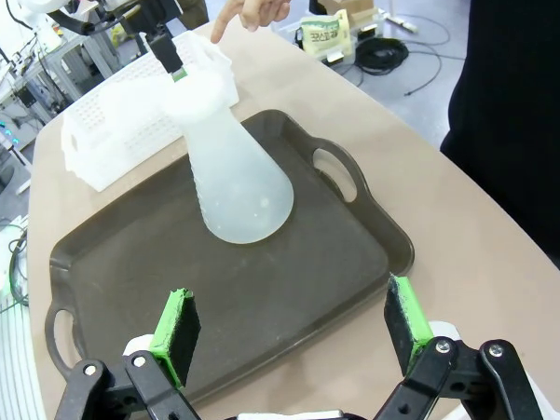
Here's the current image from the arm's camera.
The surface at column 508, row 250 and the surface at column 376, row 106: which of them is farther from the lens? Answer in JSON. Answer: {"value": "surface at column 376, row 106"}
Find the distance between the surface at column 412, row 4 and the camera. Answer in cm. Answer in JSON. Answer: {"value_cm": 235.7}
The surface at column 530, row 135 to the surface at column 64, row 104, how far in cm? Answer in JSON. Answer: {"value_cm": 277.6}
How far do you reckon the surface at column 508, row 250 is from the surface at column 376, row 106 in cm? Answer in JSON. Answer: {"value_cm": 26.4}
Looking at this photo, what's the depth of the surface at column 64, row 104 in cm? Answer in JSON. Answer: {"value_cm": 214.8}
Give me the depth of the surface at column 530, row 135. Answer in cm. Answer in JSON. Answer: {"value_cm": 29.7}
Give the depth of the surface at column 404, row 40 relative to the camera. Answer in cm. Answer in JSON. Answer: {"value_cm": 203.6}
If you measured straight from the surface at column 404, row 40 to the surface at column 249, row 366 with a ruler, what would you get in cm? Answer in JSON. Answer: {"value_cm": 236.3}
